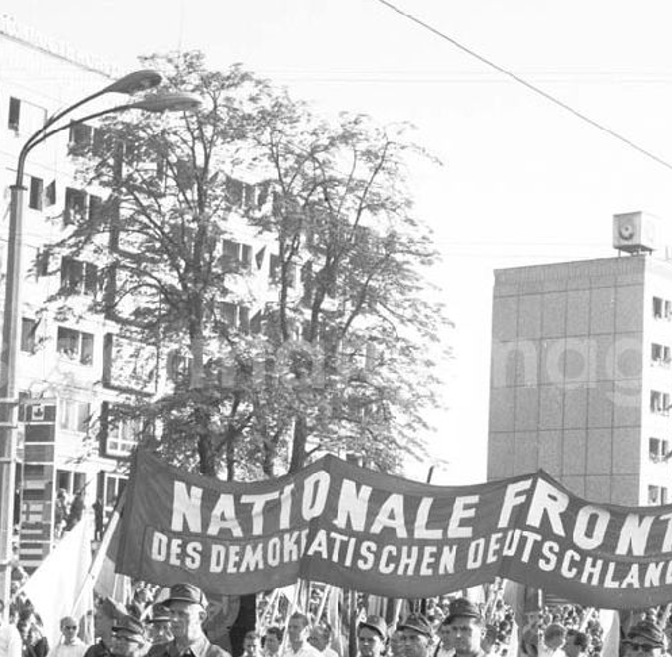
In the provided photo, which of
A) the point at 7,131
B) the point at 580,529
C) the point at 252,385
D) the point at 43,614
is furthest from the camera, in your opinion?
the point at 7,131

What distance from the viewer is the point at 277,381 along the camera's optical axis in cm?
4379

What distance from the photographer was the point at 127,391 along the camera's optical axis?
51.3m

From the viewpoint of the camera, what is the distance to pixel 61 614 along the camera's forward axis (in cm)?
2125

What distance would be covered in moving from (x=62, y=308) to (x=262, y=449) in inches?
305

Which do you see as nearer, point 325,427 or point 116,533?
point 116,533

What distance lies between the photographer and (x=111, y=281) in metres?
47.1

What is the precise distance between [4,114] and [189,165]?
47.9ft

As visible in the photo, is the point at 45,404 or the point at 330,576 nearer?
the point at 330,576

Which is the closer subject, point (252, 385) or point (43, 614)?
point (43, 614)

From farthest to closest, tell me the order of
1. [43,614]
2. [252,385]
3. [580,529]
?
[252,385]
[43,614]
[580,529]

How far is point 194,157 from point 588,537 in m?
30.7

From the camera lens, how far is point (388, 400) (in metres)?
45.1

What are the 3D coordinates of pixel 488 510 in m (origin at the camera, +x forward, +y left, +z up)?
(17.77, -1.37, -1.63)

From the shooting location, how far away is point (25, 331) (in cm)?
5905

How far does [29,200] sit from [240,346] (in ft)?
54.4

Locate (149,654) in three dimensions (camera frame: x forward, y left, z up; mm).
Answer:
(10837, 1017, -1779)

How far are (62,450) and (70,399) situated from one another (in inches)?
90.5

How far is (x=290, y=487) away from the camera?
58.8 ft

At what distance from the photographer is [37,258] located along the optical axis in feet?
161

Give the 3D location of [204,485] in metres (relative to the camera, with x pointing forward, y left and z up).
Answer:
(17.89, 1.18, -1.41)

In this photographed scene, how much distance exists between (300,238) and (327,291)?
145 centimetres

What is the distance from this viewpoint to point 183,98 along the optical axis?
23.5 metres
